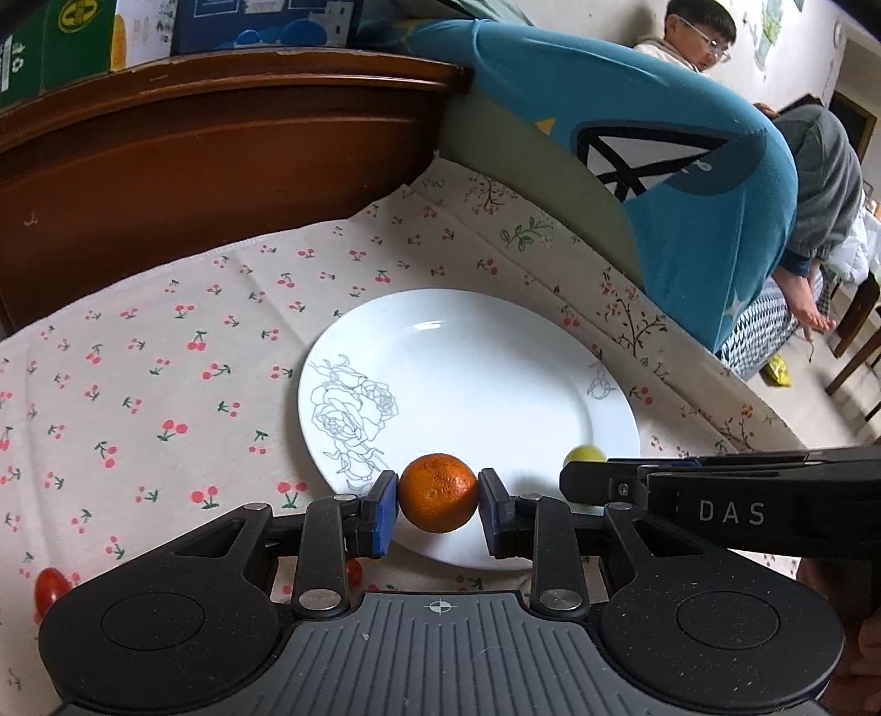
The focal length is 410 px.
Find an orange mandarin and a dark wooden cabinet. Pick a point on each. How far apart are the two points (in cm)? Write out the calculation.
Orange mandarin: at (439, 491), depth: about 13.7 cm
Dark wooden cabinet: at (219, 154), depth: about 25.8 cm
Offset in the image plane: about 28.0 cm
Depth offset = 25.8 - 13.7 = 12.1 cm
Straight-line distance = sqrt(offset in the image plane^2 + depth offset^2) = sqrt(28.0^2 + 12.1^2) = 30.5 cm
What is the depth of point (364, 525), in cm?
10.3
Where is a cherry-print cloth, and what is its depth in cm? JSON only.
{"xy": [164, 358], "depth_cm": 21.0}
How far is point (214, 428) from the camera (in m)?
0.192
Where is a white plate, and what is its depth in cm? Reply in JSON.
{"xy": [495, 358], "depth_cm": 27.3}
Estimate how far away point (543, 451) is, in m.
0.228
